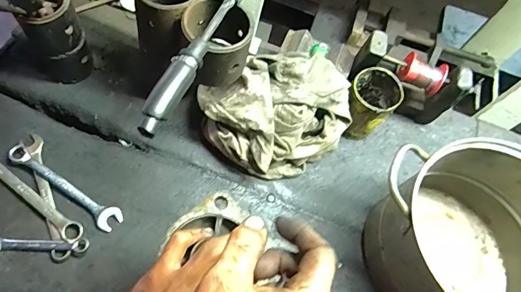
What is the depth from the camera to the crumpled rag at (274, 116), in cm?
58.5
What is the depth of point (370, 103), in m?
0.592
